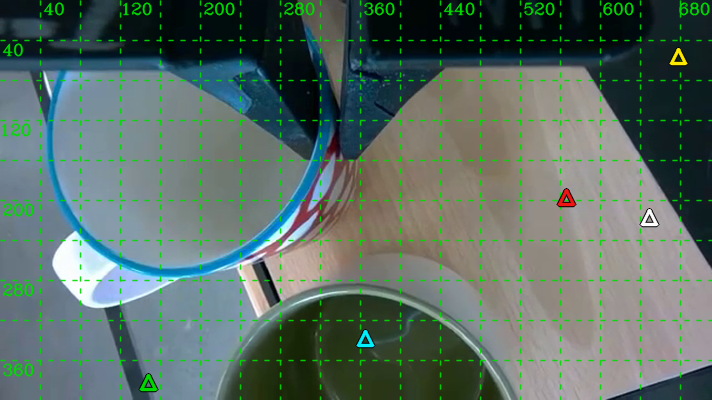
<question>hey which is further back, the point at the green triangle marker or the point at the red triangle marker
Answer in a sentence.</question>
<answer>In terms of distance to the camera, between the point at the green triangle marker and the point at the red triangle marker the larger belongs to the point at the green triangle marker.</answer>
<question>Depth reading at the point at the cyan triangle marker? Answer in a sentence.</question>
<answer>The point at the cyan triangle marker is at a depth of 196 mm.</answer>
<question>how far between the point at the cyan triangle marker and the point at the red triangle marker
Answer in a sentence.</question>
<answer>As the crow flies, the point at the cyan triangle marker to the point at the red triangle marker is 126 mm.</answer>
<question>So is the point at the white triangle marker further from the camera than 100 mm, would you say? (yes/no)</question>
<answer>Yes</answer>
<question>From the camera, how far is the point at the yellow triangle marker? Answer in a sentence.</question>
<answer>In camera coordinates, the point at the yellow triangle marker has a depth of 189 mm.</answer>
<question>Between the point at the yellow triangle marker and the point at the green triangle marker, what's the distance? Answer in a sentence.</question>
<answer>The vector from the point at the yellow triangle marker to the point at the green triangle marker has a length of 1542 mm.</answer>
